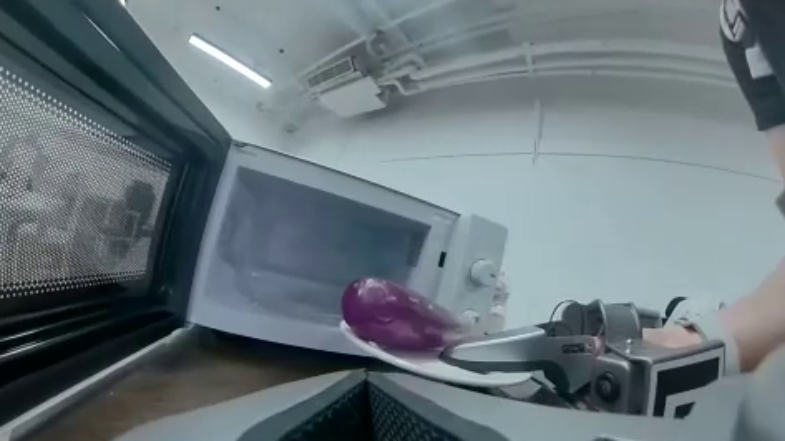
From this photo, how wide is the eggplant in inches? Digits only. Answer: 1.8
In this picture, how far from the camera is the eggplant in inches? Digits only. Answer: 6.6
